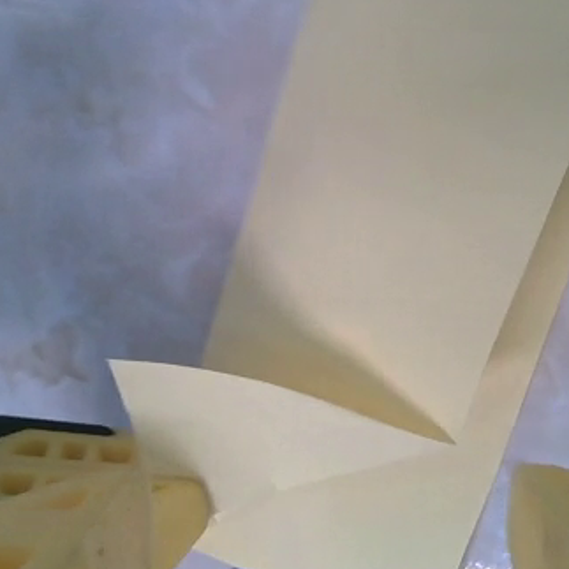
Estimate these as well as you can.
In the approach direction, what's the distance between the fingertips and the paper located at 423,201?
approx. 0.10 metres
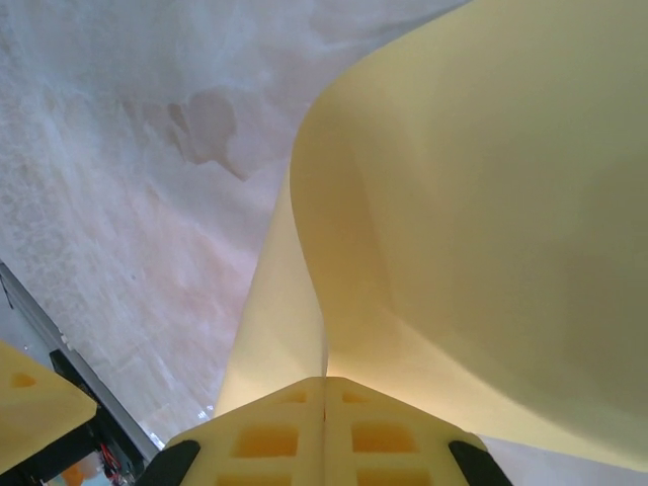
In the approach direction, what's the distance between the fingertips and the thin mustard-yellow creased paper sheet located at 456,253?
approx. 0.01 metres
